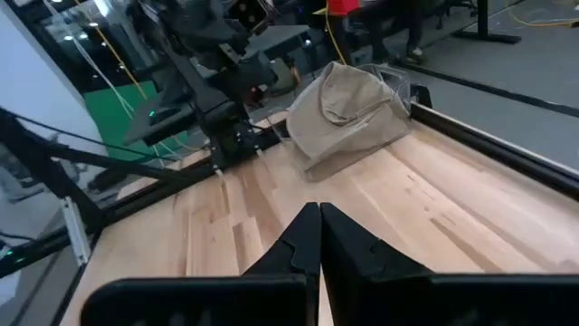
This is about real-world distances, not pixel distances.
The estimated distance from the spot at pixel x=424, y=261 to the spot at pixel x=36, y=132 is 29 inches.
Of the spot at pixel x=36, y=132 and the spot at pixel x=206, y=16, the more distant from the viewpoint is the spot at pixel x=36, y=132.
The distance from the spot at pixel x=561, y=56 to the spot at pixel x=159, y=174 is 119 inches.
